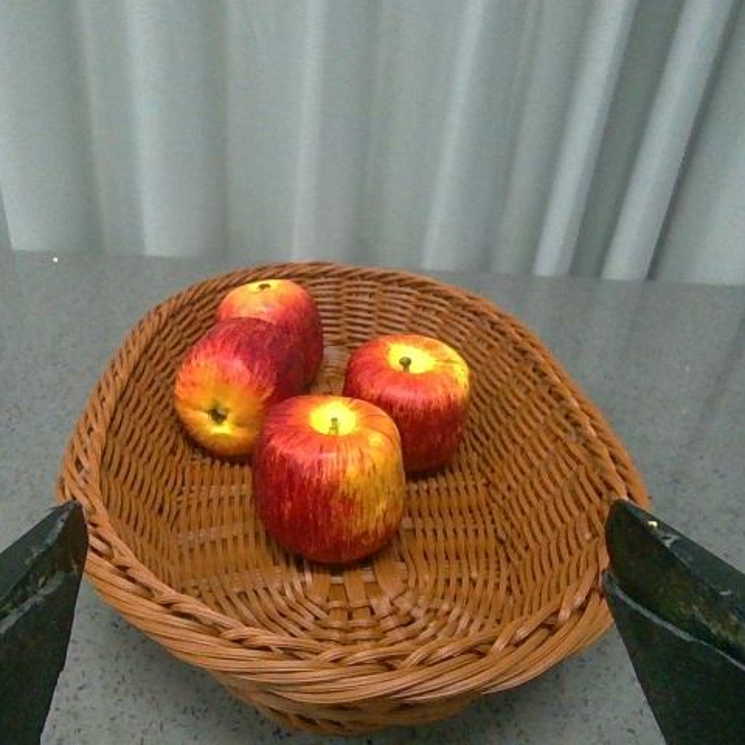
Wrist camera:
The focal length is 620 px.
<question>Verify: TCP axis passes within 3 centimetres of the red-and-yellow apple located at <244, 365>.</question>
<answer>No.</answer>
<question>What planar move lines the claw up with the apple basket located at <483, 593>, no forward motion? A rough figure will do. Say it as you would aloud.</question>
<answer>Right: eight centimetres / down: fourteen centimetres.</answer>
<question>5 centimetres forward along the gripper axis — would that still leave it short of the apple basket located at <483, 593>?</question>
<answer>Yes.</answer>
